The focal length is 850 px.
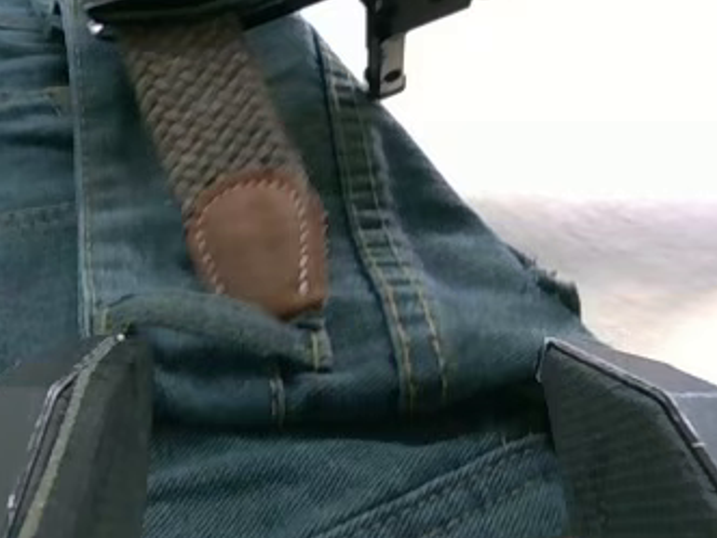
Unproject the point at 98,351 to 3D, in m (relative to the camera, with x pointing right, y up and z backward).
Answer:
(-0.025, -0.008, -0.079)

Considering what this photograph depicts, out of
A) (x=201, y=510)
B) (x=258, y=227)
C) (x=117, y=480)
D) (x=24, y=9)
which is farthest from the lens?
(x=24, y=9)

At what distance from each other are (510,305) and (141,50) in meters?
0.126

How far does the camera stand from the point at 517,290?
9.18 inches

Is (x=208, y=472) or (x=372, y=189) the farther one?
(x=372, y=189)

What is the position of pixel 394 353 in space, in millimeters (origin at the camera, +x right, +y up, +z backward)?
(8, -20, -200)

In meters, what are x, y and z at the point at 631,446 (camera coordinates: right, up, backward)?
(0.025, -0.016, -0.078)

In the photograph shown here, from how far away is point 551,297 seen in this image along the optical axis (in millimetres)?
238

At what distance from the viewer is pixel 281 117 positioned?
0.260 metres

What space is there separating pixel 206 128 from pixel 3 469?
0.587ft

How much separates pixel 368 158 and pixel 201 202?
0.056 m

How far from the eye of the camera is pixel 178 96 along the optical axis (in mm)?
237

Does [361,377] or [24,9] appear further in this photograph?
[24,9]

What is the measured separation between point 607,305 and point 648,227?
5.4 cm

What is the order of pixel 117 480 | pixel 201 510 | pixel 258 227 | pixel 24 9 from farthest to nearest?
pixel 24 9
pixel 258 227
pixel 201 510
pixel 117 480

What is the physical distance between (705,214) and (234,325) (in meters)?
0.187

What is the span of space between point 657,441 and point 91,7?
217 millimetres

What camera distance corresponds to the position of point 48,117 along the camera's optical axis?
0.290 metres

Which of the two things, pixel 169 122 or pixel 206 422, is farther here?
pixel 169 122

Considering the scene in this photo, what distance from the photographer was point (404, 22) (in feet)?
0.813

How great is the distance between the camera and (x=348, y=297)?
8.44 inches

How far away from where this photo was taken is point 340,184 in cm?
24.9

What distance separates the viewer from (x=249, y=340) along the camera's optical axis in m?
0.194
